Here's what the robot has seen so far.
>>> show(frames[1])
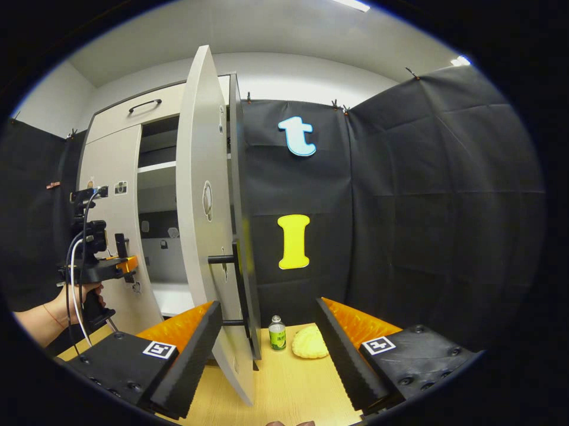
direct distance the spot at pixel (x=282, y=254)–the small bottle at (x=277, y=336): 0.38 m.
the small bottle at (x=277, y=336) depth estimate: 0.44 m.
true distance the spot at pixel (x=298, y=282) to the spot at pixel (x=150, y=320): 0.63 m.
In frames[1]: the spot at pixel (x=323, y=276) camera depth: 0.77 m.
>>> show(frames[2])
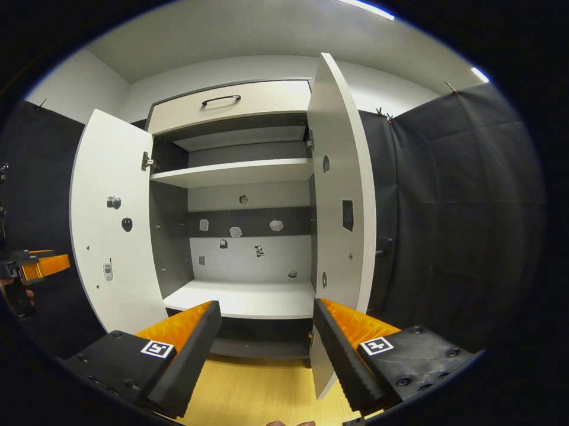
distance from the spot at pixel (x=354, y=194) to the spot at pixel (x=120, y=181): 0.44 m.
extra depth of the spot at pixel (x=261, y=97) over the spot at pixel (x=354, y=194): 0.14 m.
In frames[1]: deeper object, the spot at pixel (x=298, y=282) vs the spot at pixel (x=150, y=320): The spot at pixel (x=298, y=282).
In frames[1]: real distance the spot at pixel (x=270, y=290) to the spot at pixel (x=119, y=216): 0.67 m.
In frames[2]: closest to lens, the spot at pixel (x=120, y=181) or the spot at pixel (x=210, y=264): The spot at pixel (x=120, y=181).
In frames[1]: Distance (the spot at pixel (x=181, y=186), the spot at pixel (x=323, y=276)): 0.78 m.
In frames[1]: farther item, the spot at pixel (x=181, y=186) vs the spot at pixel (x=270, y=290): The spot at pixel (x=270, y=290).
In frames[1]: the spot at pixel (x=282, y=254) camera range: 0.73 m.
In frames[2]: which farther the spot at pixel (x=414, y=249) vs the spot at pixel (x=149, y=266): The spot at pixel (x=414, y=249).
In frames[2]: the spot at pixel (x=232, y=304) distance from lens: 0.43 m.
